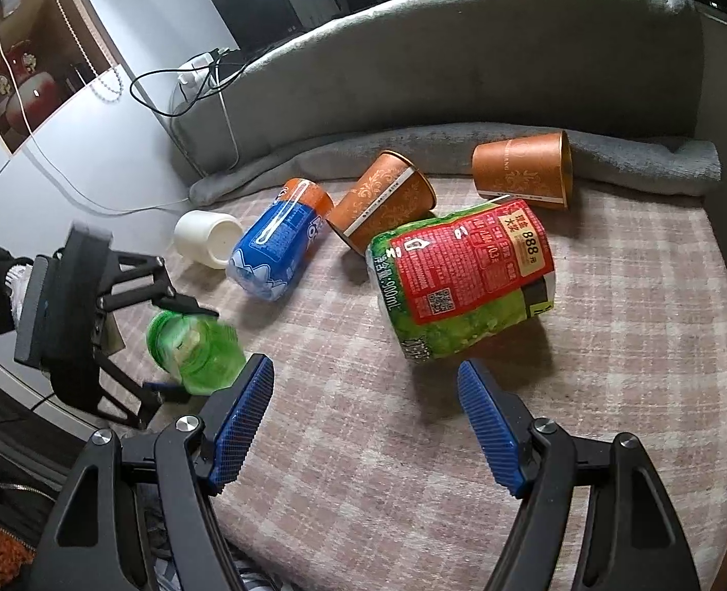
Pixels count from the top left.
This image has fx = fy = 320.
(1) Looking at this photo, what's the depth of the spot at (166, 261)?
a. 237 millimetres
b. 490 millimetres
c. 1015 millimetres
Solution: b. 490 millimetres
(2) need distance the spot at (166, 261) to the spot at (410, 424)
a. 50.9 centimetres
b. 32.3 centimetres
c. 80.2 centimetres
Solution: a. 50.9 centimetres
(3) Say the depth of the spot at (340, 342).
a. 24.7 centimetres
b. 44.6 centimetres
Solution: a. 24.7 centimetres
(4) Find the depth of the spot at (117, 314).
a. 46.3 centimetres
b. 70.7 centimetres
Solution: a. 46.3 centimetres
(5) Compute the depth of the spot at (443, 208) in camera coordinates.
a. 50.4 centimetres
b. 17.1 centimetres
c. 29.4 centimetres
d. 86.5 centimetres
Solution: c. 29.4 centimetres
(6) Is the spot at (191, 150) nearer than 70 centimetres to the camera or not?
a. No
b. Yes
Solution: b. Yes
